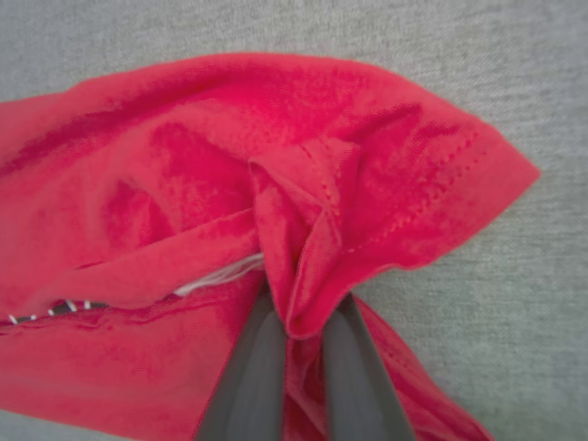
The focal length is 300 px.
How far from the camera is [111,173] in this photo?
0.361 feet

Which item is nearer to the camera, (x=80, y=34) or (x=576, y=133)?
(x=576, y=133)

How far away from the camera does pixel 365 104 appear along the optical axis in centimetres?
8.4

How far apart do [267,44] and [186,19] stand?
0.112 feet

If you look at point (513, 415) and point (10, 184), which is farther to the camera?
point (10, 184)

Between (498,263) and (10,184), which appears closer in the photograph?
(498,263)

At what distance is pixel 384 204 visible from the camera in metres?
0.086

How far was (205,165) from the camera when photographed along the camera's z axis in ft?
0.335

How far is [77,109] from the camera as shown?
0.107 meters

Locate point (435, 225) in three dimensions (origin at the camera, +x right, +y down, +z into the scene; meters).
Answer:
(0.039, 0.001, 0.083)

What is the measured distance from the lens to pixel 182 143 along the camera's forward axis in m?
0.102

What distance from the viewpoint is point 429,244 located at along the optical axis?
8.3 cm

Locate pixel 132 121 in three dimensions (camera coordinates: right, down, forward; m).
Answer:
(-0.060, -0.037, 0.110)

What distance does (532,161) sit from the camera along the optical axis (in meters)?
0.076

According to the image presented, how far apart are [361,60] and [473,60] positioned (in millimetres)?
30

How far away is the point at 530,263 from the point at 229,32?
0.114 meters

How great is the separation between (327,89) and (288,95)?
0.012m

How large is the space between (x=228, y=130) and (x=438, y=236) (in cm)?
7.0

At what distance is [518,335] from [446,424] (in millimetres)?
32

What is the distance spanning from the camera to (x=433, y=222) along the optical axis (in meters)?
0.083

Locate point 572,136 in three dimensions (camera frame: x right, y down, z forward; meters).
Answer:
(0.070, -0.021, 0.073)
